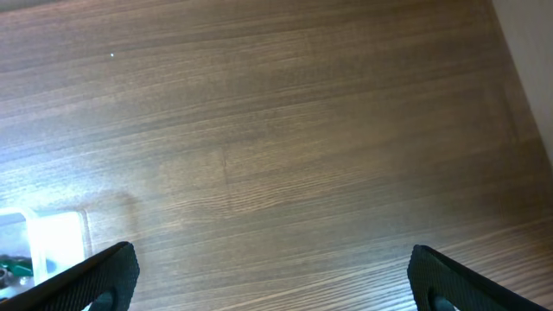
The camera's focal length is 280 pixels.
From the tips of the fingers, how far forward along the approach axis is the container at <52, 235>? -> About 23.4 centimetres, forward only.
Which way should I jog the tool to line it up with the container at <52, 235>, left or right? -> Left.
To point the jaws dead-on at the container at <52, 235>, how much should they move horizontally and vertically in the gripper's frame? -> Move the gripper 31.4 centimetres to the left and 19.4 centimetres down.
